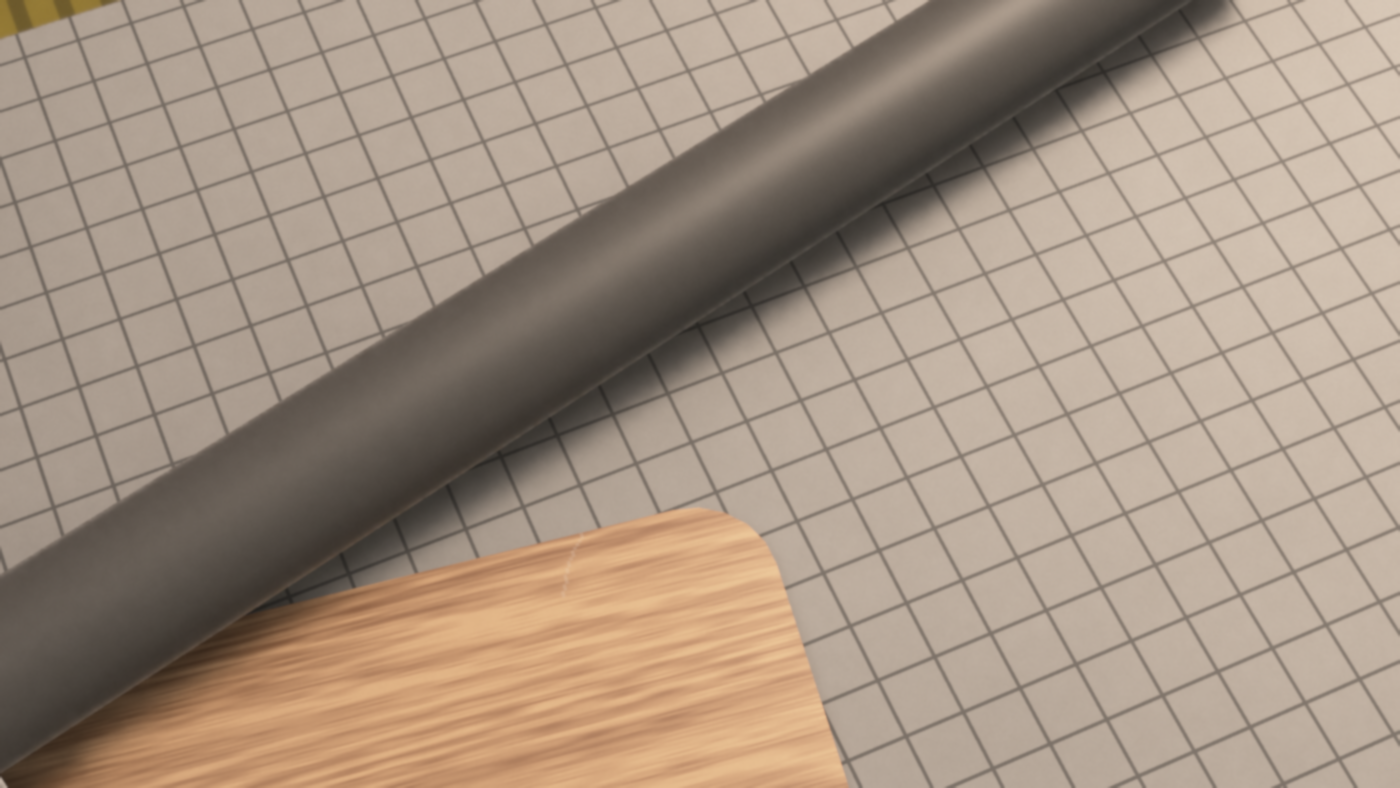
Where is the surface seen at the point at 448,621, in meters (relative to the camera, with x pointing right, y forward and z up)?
(-0.040, 0.342, -0.036)

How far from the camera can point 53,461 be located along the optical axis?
1.166 ft

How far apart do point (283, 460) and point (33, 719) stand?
5.2 centimetres

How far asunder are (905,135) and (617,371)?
0.205ft

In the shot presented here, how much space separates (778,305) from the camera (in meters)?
0.372

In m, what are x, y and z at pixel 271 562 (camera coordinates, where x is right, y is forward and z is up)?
(-0.064, 0.326, -0.025)

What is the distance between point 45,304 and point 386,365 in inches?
2.86

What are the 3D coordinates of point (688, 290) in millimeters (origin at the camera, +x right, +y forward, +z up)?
(-2, 350, 17)

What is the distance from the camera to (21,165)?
38.3 centimetres

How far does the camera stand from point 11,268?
14.68 inches

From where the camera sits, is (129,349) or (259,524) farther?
(129,349)

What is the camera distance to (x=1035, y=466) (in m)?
0.358

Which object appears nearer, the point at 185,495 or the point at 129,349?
the point at 185,495

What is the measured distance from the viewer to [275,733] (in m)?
0.333

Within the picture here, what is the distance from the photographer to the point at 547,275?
1.126 ft

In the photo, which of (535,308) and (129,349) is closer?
(535,308)

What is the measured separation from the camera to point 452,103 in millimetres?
391

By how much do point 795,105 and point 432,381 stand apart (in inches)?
3.07

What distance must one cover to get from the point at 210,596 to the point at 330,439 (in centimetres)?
2.9

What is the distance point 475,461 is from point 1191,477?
0.385ft

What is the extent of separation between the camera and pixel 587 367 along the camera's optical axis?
1.133 feet
